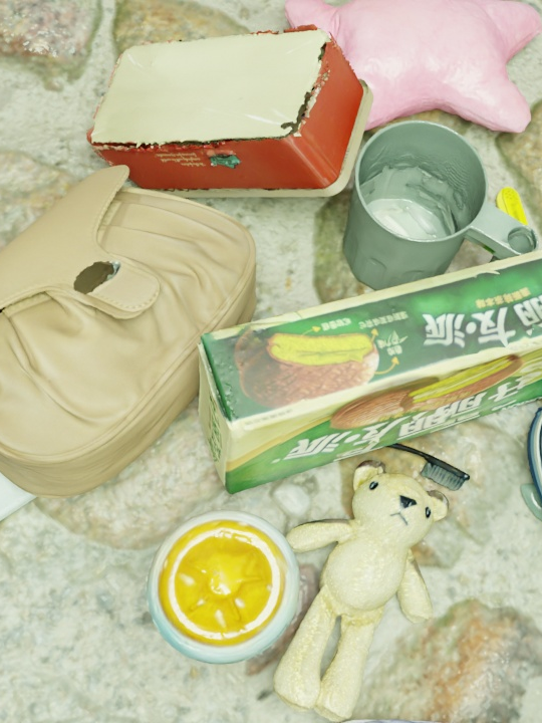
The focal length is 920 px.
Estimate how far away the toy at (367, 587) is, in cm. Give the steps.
Opposite edges: (377, 460), (336, 720)
Physical size ≈ 15.9 cm
Size in the image = √((377 - 336)² + (720 - 460)²) = 263 px
Depth = focal length × physical size / size in the image = 920 × 15.9 / 263 = 55.6 cm
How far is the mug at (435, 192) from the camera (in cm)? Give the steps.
Opposite edges: (343, 239), (537, 239)
Physical size ≈ 12.9 cm
Size in the image = 537 - 343 = 194 px
Depth = focal length × physical size / size in the image = 920 × 12.9 / 194 = 61.2 cm
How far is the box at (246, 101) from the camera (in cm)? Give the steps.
Opposite edges: (95, 112), (369, 110)
Physical size ≈ 17.4 cm
Size in the image = √((369 - 95)² + (112 - 110)²) = 274 px
Depth = focal length × physical size / size in the image = 920 × 17.4 / 274 = 58.4 cm
